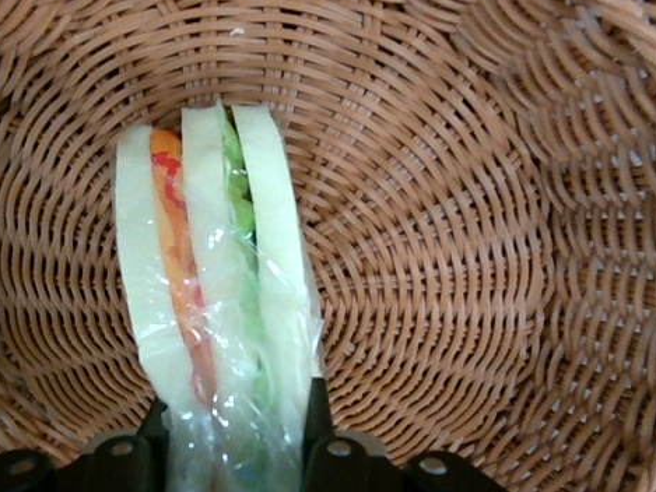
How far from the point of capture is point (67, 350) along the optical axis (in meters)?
0.208

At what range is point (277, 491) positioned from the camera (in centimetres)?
13.3

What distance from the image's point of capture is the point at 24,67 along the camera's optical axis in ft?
0.566

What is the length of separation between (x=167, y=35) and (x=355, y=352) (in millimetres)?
131

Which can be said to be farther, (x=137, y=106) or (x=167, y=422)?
(x=137, y=106)

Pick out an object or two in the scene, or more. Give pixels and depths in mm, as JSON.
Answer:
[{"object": "sandwich", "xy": [214, 266], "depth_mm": 137}]

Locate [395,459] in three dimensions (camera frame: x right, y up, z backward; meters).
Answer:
(0.027, -0.088, -0.228)

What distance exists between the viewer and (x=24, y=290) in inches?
7.96

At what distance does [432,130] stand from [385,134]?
1.6 cm

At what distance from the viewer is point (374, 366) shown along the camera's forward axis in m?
0.212

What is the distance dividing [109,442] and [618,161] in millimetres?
155

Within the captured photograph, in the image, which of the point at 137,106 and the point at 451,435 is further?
the point at 451,435

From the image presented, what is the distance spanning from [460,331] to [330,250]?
0.189 ft

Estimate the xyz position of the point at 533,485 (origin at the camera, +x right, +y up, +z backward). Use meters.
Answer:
(0.075, -0.088, -0.206)

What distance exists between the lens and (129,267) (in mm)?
136

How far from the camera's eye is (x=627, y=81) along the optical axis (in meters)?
0.144

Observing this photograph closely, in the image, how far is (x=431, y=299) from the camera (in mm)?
198

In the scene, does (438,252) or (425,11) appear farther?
(438,252)
